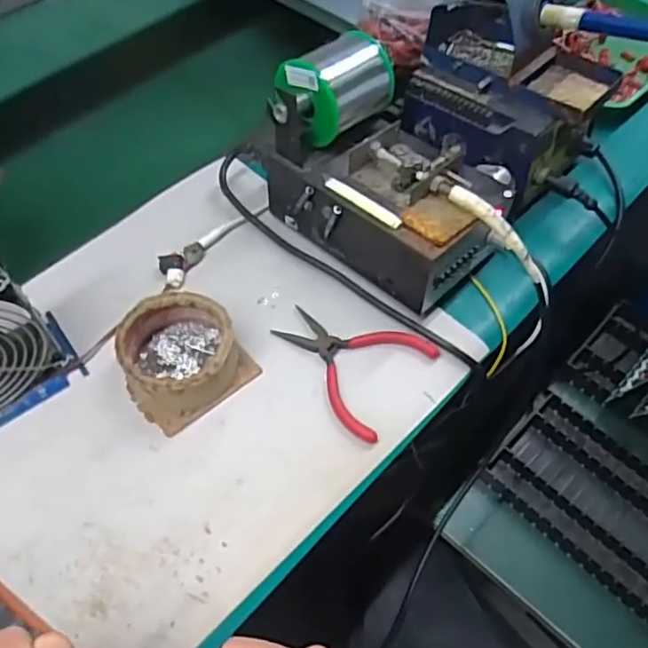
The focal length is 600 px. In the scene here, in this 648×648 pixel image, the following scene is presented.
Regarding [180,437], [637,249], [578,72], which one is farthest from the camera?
[637,249]

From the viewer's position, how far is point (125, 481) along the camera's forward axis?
0.426m

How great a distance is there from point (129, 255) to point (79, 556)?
258 millimetres

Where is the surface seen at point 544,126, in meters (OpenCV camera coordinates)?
(0.181, -0.162, 0.494)

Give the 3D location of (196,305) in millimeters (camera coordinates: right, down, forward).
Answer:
(-98, -14, 463)

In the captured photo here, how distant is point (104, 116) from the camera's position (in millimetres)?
645

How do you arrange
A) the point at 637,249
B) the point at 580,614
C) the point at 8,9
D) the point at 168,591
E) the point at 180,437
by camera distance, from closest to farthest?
1. the point at 168,591
2. the point at 180,437
3. the point at 580,614
4. the point at 8,9
5. the point at 637,249

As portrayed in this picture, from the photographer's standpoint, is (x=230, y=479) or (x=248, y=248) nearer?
(x=230, y=479)

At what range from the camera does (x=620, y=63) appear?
0.679 m

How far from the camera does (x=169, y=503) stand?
417 mm

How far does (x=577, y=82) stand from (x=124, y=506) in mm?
491

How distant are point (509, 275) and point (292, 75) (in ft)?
0.809

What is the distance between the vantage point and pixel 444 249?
44.1cm

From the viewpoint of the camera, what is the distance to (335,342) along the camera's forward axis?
1.573 feet

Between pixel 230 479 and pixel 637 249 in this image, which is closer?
pixel 230 479

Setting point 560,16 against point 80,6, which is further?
point 80,6

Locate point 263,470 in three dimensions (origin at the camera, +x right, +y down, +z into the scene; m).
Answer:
(-0.043, 0.104, 0.428)

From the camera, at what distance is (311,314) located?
498mm

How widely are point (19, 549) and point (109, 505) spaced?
6.0 centimetres

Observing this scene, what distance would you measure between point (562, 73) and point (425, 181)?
0.180 m

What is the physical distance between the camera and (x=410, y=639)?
23.48 inches

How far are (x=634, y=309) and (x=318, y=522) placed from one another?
2.594ft

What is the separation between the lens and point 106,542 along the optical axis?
0.406 meters
